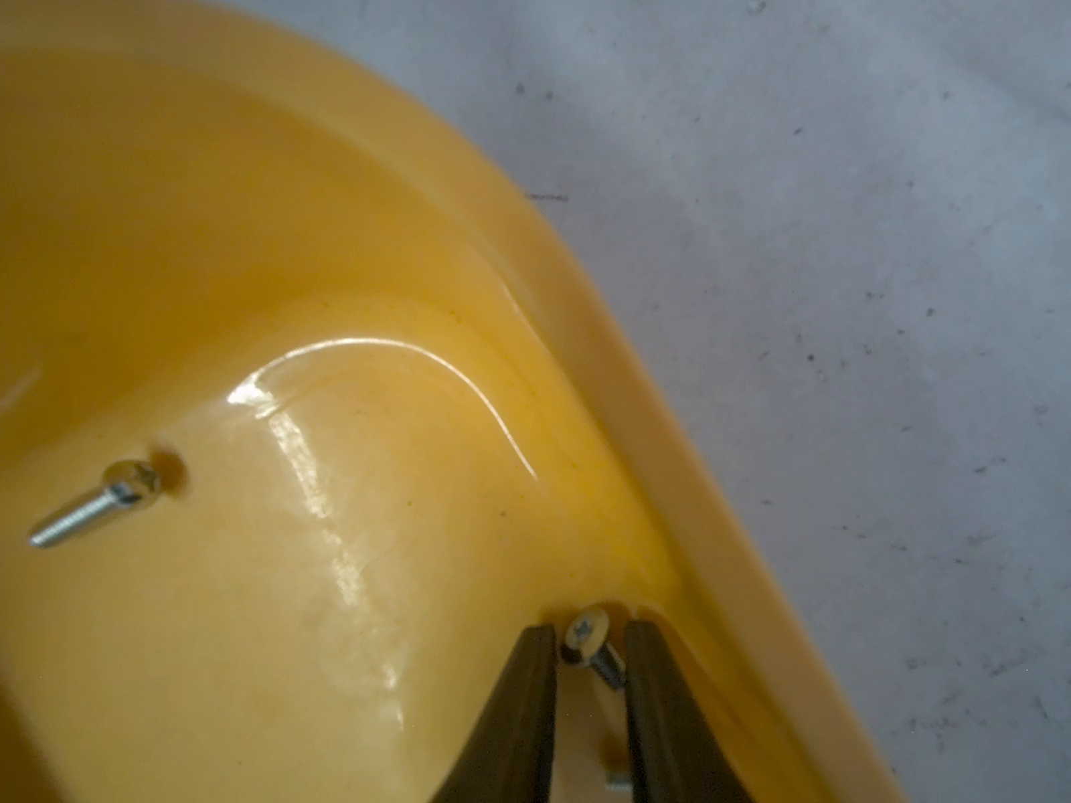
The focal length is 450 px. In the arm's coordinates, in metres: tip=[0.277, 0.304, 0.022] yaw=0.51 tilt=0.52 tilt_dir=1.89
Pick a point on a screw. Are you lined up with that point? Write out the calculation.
Screw: at (128, 489)
Spot straight below the gripper: (589, 652)
Gap right in the image ≈ -0.091 m
Gap up in the image ≈ 0.032 m
Image right, in the arm's axes = (cos(yaw), sin(yaw)) = (cos(0.51), sin(0.51)) = (0.873, 0.488)
Image up, in the arm's axes = (-sin(yaw), cos(yaw)) = (-0.488, 0.873)
Move = gap right × image right + gap up × image up = -0.091 × (0.873, 0.488) + 0.032 × (-0.488, 0.873) = (-0.095, -0.016) m
Target = tip + move = (0.277, 0.304) + (-0.095, -0.016) = (0.182, 0.288) m
Length of the move = √((-0.095)² + (-0.016)²) = 0.096 m
Lined up (within 0.02 m)? 0.096 ≥ 0.02, so no
